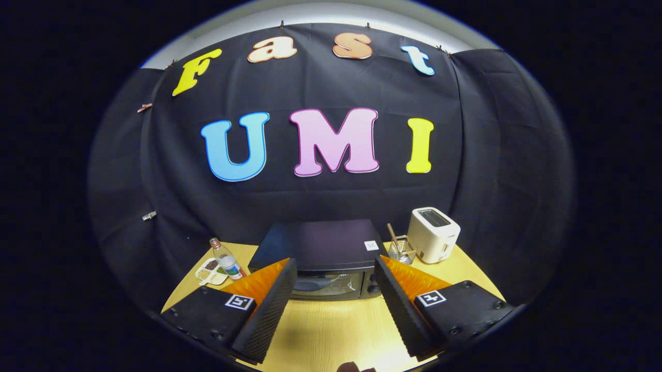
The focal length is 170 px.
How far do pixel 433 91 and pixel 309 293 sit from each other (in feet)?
3.45

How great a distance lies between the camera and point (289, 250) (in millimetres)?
396

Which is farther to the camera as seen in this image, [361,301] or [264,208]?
[264,208]

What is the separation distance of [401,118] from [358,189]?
400 millimetres

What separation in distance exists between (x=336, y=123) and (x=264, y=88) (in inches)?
13.87

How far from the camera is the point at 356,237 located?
1.488ft

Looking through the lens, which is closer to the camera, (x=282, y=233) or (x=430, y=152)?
(x=282, y=233)

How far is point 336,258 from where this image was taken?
36.7cm

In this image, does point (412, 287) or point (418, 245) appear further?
point (418, 245)

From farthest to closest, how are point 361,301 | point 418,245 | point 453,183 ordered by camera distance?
point 453,183
point 418,245
point 361,301

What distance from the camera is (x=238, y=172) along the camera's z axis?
23.78 inches

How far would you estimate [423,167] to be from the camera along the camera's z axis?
0.69 metres

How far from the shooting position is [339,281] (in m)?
0.34

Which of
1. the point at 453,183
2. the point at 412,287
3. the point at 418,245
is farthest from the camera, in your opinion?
the point at 453,183

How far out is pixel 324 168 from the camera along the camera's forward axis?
0.64 m

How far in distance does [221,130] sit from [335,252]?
0.68 m

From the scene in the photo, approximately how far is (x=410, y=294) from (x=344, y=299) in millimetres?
412

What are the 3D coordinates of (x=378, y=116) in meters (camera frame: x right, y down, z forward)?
(0.170, -0.332, 0.594)

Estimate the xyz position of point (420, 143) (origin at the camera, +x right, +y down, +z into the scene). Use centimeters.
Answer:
(37.9, -23.2, 65.0)

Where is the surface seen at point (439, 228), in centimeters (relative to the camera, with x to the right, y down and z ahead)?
(35.0, 15.3, 47.0)

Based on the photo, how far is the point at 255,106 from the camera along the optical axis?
1.716 feet

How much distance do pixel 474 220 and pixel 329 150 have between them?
35.76 inches

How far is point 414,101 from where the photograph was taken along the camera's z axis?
22.92 inches
